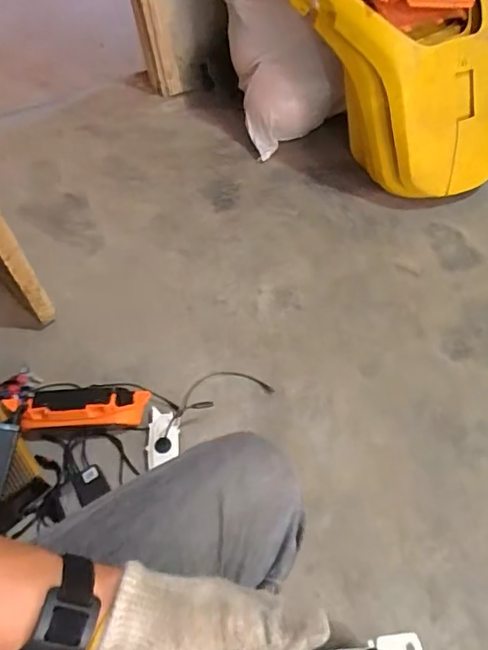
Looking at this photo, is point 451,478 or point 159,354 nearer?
point 451,478

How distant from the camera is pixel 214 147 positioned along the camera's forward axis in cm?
155.6

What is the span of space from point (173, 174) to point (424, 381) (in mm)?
942

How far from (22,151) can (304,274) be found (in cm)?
113.0

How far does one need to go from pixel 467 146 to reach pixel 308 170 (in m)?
0.404

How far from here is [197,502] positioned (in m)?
0.447

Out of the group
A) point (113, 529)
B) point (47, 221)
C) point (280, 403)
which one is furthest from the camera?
point (47, 221)

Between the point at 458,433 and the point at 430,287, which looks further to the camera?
the point at 430,287

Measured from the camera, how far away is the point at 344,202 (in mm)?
1297

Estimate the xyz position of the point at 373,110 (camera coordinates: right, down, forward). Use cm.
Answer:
(30.0, -49.7, 120.0)

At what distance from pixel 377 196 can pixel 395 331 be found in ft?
1.306

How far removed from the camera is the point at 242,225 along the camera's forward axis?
4.321 ft

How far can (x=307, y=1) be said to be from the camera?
1106mm

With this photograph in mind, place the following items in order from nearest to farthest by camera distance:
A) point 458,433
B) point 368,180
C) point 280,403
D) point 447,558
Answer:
point 447,558 → point 458,433 → point 280,403 → point 368,180

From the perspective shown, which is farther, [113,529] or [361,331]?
[361,331]

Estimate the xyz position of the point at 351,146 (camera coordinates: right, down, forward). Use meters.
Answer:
(0.269, -0.451, 1.311)

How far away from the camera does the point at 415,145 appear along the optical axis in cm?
118.0

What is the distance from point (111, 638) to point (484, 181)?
122.9 cm

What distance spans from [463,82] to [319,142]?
1.396ft

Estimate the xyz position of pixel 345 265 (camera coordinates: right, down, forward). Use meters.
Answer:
(0.230, -0.136, 1.189)

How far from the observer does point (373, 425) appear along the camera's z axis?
94.1cm

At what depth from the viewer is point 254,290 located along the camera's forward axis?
1190 millimetres

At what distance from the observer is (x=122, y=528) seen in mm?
438
